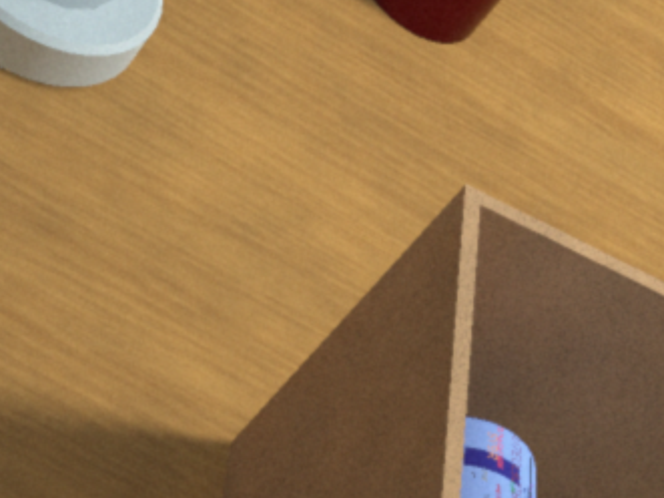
Question: Let me know the depth of the spot at pixel (301, 344). (Unit: feet)
Answer: ~4.4 feet

Question: For this image, determine the depth of the spot at pixel (418, 398). (Unit: feet)
Answer: ~3.5 feet

Question: How far into the scene is the spot at pixel (33, 458), counting from the camera (feet)?
Answer: ~3.9 feet

Question: What's the camera's distance to the spot at pixel (534, 416) (feet)?
Answer: ~4.0 feet

Question: Is the distance from the camera to the spot at pixel (163, 458) greater than the distance to the spot at pixel (556, 213)?
Answer: no

Question: Is the spot at pixel (510, 296) at less than 5 feet from the camera?
Answer: yes

